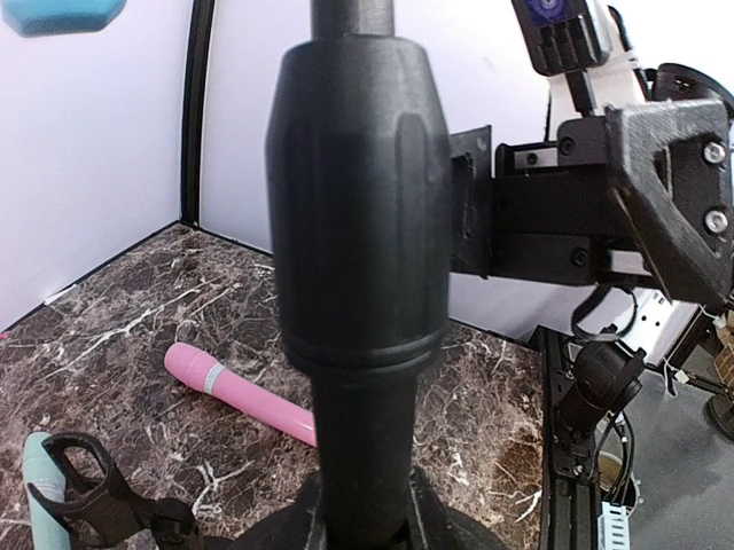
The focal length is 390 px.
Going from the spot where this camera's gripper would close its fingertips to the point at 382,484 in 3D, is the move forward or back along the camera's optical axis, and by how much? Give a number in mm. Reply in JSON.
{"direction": "back", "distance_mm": 33}

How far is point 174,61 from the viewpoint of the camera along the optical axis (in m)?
0.577

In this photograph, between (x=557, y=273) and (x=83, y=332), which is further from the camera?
(x=83, y=332)

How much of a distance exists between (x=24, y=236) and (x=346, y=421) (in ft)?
1.956

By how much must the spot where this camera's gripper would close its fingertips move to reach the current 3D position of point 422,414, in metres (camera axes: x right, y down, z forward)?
(0.076, 0.111, 0.356)

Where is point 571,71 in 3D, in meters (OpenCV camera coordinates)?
(0.099, -0.094, 0.146)

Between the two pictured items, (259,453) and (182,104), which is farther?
(182,104)

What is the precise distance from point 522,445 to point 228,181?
0.674 meters

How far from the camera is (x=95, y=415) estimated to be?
0.345 meters

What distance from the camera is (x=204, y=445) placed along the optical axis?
0.357m

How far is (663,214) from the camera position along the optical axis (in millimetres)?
74

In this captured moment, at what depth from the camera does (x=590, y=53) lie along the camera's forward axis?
131 mm

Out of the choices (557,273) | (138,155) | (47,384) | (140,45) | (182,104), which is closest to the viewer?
(557,273)

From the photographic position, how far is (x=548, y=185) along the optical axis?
15.0 cm

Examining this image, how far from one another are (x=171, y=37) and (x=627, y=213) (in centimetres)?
72.6

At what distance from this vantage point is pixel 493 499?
35.7 centimetres

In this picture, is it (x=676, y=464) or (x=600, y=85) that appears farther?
(x=676, y=464)

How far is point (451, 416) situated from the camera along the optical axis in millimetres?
452

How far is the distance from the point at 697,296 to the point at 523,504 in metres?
0.368

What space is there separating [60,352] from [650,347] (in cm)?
71.0

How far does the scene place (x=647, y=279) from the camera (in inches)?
4.88

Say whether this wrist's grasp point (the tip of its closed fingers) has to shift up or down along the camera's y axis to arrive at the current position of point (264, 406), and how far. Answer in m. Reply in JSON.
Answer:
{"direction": "down", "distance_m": 0.080}

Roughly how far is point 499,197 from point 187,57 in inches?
26.75

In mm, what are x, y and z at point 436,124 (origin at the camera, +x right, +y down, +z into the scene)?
(10, -19, 46)

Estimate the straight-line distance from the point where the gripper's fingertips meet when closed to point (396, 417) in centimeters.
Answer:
4.9

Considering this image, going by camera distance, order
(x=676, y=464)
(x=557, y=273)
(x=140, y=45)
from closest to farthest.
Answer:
(x=557, y=273) → (x=676, y=464) → (x=140, y=45)

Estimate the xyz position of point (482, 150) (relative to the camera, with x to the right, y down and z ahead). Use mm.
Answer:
(57, -57, 167)
